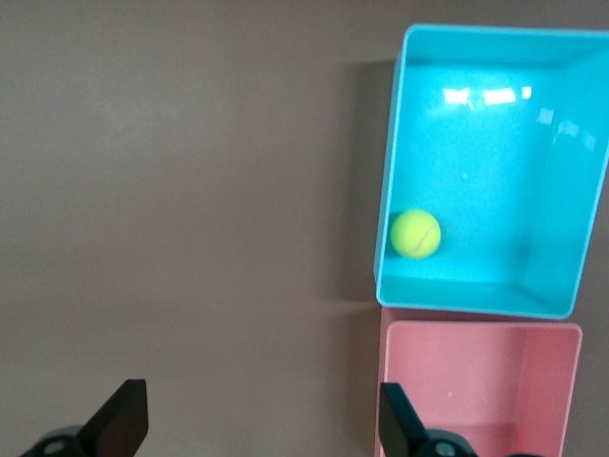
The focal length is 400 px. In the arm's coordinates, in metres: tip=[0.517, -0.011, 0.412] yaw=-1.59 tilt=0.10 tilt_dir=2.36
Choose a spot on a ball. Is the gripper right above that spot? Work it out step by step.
Ball: at (415, 233)
Spot straight below the gripper: (302, 236)
Gap right in the image ≈ 0.142 m
Gap up in the image ≈ 0.012 m
Image right, in the arm's axes = (cos(yaw), sin(yaw)) = (cos(-1.59), sin(-1.59)) = (-0.019, -1.000)
Image up, in the arm's axes = (-sin(yaw), cos(yaw)) = (1.000, -0.019)
Move = gap right · image right + gap up · image up = 0.142 · (-0.019, -1.000) + 0.012 · (1.000, -0.019) = (0.009, -0.142) m
Target = tip + move = (0.517, -0.011) + (0.009, -0.142) = (0.526, -0.153) m
Distance to move = √(0.009² + (-0.142)²) = 0.142 m
Lined up (within 0.02 m)? 0.142 ≥ 0.02, so no
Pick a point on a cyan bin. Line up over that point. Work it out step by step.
Cyan bin: at (576, 204)
Spot straight below the gripper: (302, 236)
Gap right in the image ≈ 0.313 m
Gap up in the image ≈ 0.049 m
Image right, in the arm's axes = (cos(yaw), sin(yaw)) = (cos(-1.59), sin(-1.59)) = (-0.019, -1.000)
Image up, in the arm's axes = (-sin(yaw), cos(yaw)) = (1.000, -0.019)
Move = gap right · image right + gap up · image up = 0.313 · (-0.019, -1.000) + 0.049 · (1.000, -0.019) = (0.043, -0.314) m
Target = tip + move = (0.517, -0.011) + (0.043, -0.314) = (0.560, -0.325) m
Distance to move = √(0.043² + (-0.314)²) = 0.317 m
Lined up before the move (within 0.02 m)? 0.317 ≥ 0.02, so no
